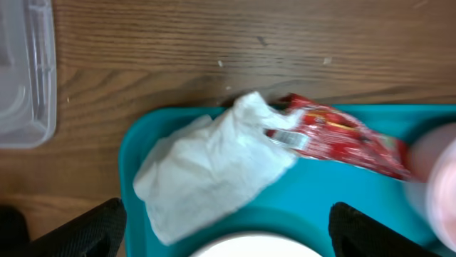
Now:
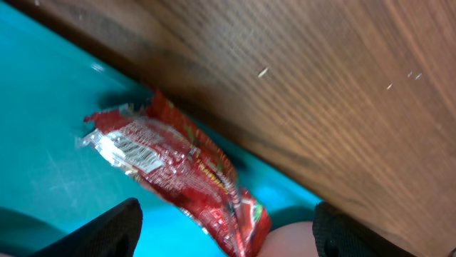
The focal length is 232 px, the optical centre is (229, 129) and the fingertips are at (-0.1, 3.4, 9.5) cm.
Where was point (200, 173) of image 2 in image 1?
[333, 129]
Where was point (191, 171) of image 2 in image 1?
[327, 131]
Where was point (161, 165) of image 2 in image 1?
[307, 139]
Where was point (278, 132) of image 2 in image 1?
[363, 84]
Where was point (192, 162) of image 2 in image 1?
[324, 125]
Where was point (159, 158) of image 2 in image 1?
[305, 134]
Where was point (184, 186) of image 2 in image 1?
[329, 145]
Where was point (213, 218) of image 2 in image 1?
[359, 156]
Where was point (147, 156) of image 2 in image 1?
[296, 138]
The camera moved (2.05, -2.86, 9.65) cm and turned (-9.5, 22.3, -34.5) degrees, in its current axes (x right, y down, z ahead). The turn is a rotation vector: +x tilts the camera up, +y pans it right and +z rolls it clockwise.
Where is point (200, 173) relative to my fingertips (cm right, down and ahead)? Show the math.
Match in image 1: (333, 129)
Lens distortion: small
Corrected for the turn = (333, 129) rotated by (9.5, -22.3, 34.5) degrees = (236, 122)
Shift in y = 122 − 173 = -51 px
Pixels from centre = 122 − 129 = -7 px
Depth = (focal length × move down − pixels from centre × move ahead) ÷ shift = (232 × (-2.86) − (-7) × 9.65) ÷ (-51) = (-663.52 − (-67.55)) ÷ (-51) = -595.97 ÷ (-51) = 11.7 cm
Right of the camera = (x − centre x) × depth ÷ focal length = (200 − 229) × 11.7 ÷ 232 = -1.5 cm
Down from the camera = (y − centre y) × depth ÷ focal length = (173 − 129) × 11.7 ÷ 232 = 2.2 cm
Offset = (right, down, depth) − fingertips = (-1.5, 2.2, 11.7) − (-0.1, 3.4, 9.5) = (-1.4, -1.2, 2.2) cm
Would closing now pinch that exact spot? no
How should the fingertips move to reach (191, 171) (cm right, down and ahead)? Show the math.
Match in image 1: (327, 131)
Lens distortion: small
Corrected for the turn = (327, 131) rotated by (9.5, -22.3, 34.5) degrees = (230, 121)
Shift in y = 121 − 171 = -50 px
Pixels from centre = 121 − 129 = -8 px
Depth = (focal length × move down − pixels from centre × move ahead) ÷ shift = (232 × (-2.86) − (-8) × 9.65) ÷ (-50) = (-663.52 − (-77.2)) ÷ (-50) = -586.32 ÷ (-50) = 11.7 cm
Right of the camera = (x − centre x) × depth ÷ focal length = (191 − 229) × 11.7 ÷ 232 = -1.9 cm
Down from the camera = (y − centre y) × depth ÷ focal length = (171 − 129) × 11.7 ÷ 232 = 2.1 cm
Offset = (right, down, depth) − fingertips = (-1.9, 2.1, 11.7) − (-0.1, 3.4, 9.5) = (-1.8, -1.3, 2.2) cm
Would closing now pinch that exact spot? no
